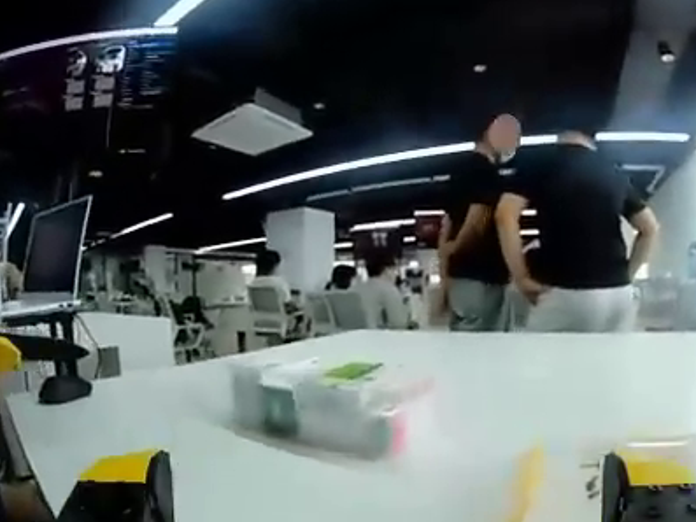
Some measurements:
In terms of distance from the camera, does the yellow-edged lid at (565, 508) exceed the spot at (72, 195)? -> No
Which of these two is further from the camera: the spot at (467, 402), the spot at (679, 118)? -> spot at (679, 118)
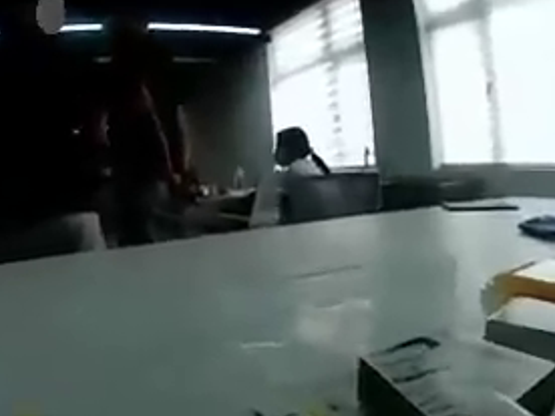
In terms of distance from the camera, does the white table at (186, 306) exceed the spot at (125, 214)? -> No
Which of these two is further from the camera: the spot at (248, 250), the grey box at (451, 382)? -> spot at (248, 250)
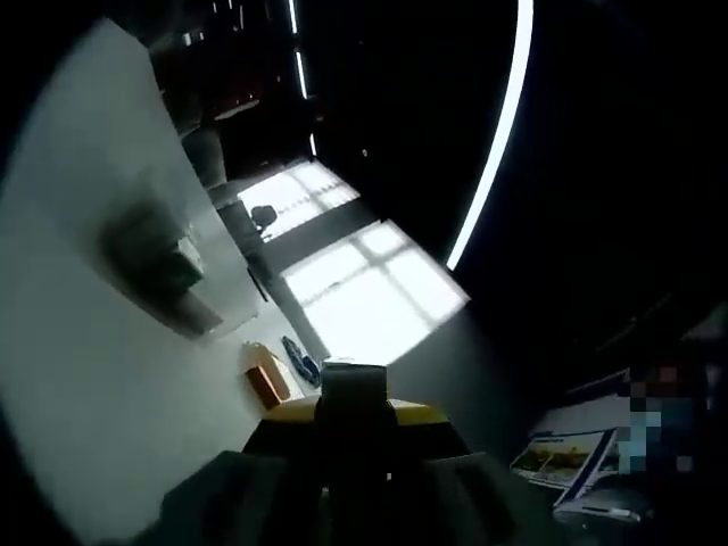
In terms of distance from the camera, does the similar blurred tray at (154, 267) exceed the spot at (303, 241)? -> No
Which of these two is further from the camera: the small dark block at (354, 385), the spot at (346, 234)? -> spot at (346, 234)
